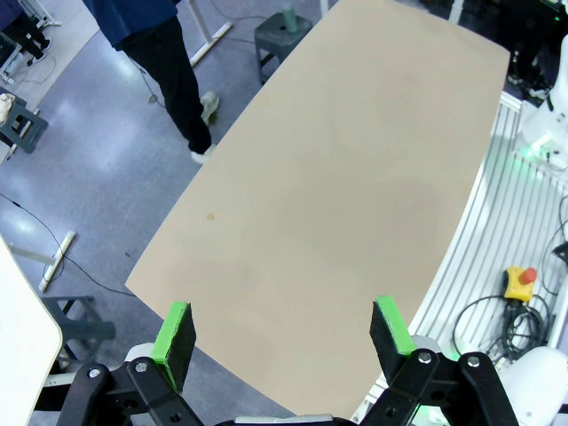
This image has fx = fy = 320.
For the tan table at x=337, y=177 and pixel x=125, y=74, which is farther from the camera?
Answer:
Pixel x=125, y=74
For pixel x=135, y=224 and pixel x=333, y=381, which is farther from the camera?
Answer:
Pixel x=135, y=224
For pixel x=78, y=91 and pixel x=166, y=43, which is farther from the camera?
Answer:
Pixel x=78, y=91
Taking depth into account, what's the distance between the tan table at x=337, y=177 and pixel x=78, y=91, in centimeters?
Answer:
About 275 centimeters
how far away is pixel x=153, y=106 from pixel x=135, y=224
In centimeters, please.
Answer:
About 87 centimeters
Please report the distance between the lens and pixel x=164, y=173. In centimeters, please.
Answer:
About 186 centimeters
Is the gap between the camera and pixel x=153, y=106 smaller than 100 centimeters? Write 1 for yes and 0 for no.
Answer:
0
